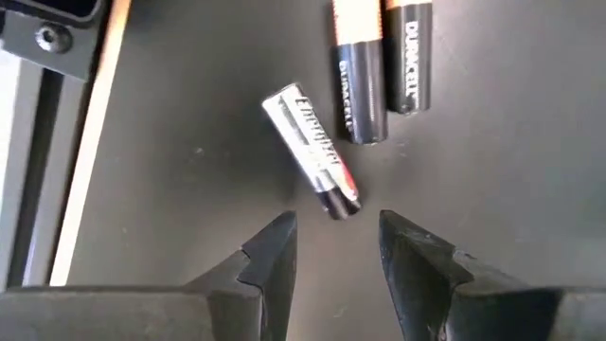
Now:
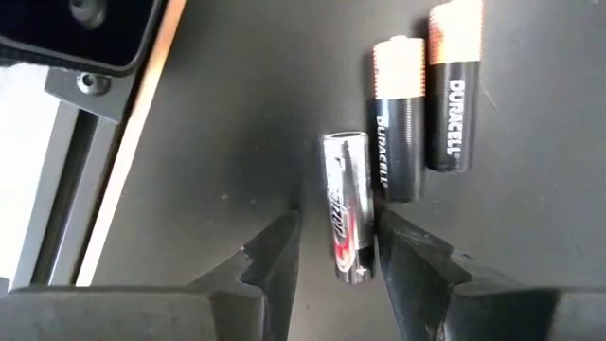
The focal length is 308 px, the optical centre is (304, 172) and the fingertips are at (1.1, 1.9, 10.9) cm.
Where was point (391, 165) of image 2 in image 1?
[354, 107]
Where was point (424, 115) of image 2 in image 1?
[383, 59]
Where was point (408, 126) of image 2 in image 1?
[368, 68]
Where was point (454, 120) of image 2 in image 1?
[411, 62]
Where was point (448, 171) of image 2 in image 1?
[408, 112]
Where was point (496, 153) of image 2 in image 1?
[453, 95]
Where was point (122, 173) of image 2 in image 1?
[94, 134]
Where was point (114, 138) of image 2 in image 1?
[82, 98]
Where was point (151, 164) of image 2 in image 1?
[121, 124]
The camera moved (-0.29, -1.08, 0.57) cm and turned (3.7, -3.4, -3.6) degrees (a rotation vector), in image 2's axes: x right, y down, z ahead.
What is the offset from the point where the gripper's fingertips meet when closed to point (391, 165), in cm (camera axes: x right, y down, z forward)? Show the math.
Match in image 1: (354, 107)
Lens distortion: small
Corrected for the turn = (354, 107) rotated by (-3.7, 3.4, 3.6) degrees = (376, 131)
Disparity in y = 131 - 165 = -34 px
Pixels from centre = 131 - 172 = -41 px
Depth = (focal length × move down - pixels from centre × move ahead) / disparity = (308 × (-1.08) - (-41) × 0.57) / (-34) = (-332.64 - (-23.37)) / (-34) = -309.27 / (-34) = 9.1 cm
Right of the camera = (x - centre x) × depth / focal length = (391 - 304) × 9.1 / 308 = 2.6 cm
Down from the camera = (y - centre y) × depth / focal length = (165 - 172) × 9.1 / 308 = -0.2 cm
Offset = (right, down, depth) - fingertips = (2.6, -0.2, 9.1) - (1.1, 1.9, 10.9) = (1.5, -2.1, -1.8) cm
Between the fingers? no
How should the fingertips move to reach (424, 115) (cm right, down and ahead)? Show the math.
Match in image 1: (383, 59)
Lens distortion: small
Corrected for the turn = (383, 59) rotated by (-3.7, 3.4, 3.6) degrees = (407, 85)
Disparity in y = 85 - 115 = -30 px
Pixels from centre = 85 - 172 = -87 px
Depth = (focal length × move down - pixels from centre × move ahead) / disparity = (308 × (-1.08) - (-87) × 0.57) / (-30) = (-332.64 - (-49.59)) / (-30) = -283.05 / (-30) = 9.4 cm
Right of the camera = (x - centre x) × depth / focal length = (424 - 304) × 9.4 / 308 = 3.7 cm
Down from the camera = (y - centre y) × depth / focal length = (115 - 172) × 9.4 / 308 = -1.7 cm
Offset = (right, down, depth) - fingertips = (3.7, -1.7, 9.4) - (1.1, 1.9, 10.9) = (2.6, -3.6, -1.5) cm
Between the fingers? no
